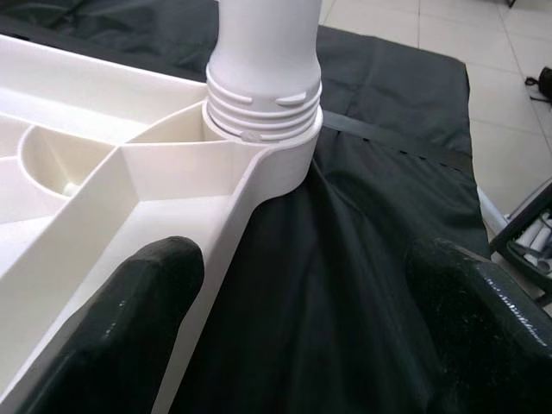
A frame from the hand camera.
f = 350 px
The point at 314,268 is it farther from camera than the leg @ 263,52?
Yes
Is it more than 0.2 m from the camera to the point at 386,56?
Yes
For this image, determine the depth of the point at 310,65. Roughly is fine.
19 cm
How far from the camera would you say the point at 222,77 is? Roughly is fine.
19 cm
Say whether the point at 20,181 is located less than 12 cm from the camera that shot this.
No
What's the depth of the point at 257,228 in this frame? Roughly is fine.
22 cm
